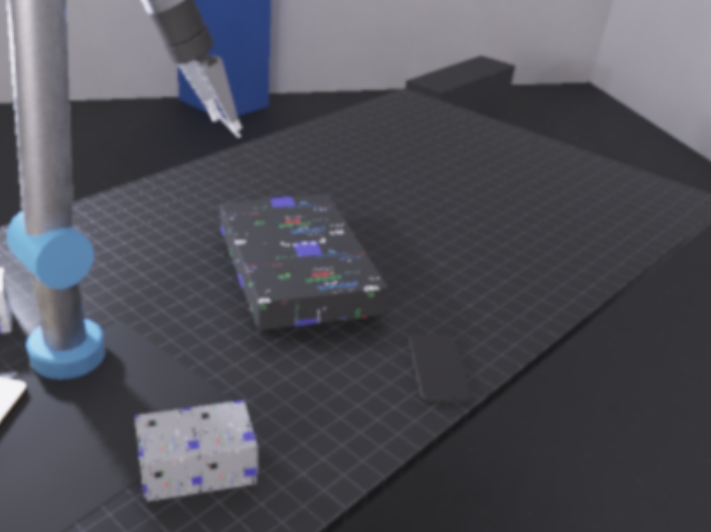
Query: What's the distance to the box @ (195, 450) from the camera position?
Result: 32.2 inches.
Query: Is it the spot at pixel (171, 487) or the spot at pixel (553, 517) that's closer to the camera?
Result: It's the spot at pixel (171, 487).
Query: closer one? the spot at pixel (185, 422) / the spot at pixel (374, 130)
Result: I'd say the spot at pixel (185, 422).
Query: So how far away from us is the spot at pixel (620, 215) in this picture?
Result: 60.7 inches, roughly.
Query: Calculate the distance from the spot at pixel (171, 487) to the box @ (195, 450).
Result: Around 2.2 inches, point to point.
Query: how far is the spot at pixel (620, 215) from the spot at pixel (553, 517) in real life
Result: Around 31.8 inches.
Query: If I'm looking through this camera, how far away is the spot at pixel (51, 438)?
Result: Roughly 35.0 inches.
Query: distance from camera to the spot at pixel (97, 353)?
Result: Approximately 39.3 inches.
